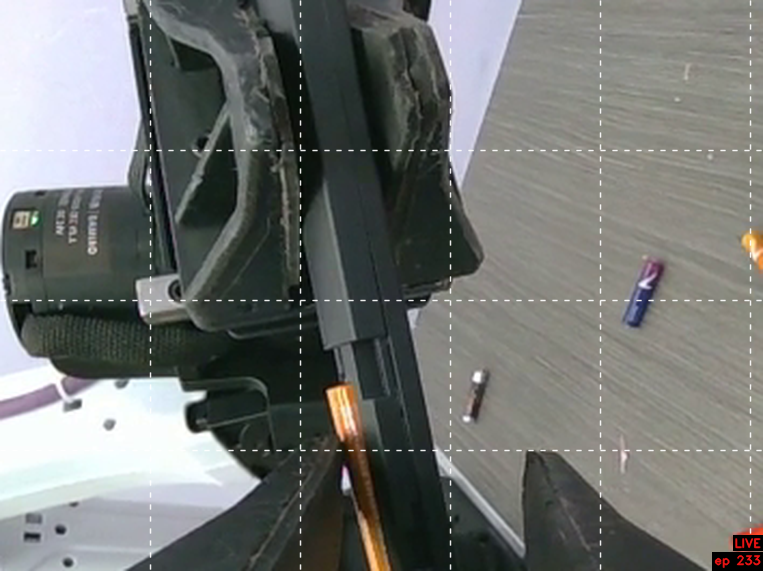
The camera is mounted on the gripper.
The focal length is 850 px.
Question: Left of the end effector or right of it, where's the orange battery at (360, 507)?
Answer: left

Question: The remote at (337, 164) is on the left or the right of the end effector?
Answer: left

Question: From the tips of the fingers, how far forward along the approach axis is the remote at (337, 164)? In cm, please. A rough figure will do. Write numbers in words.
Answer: two centimetres

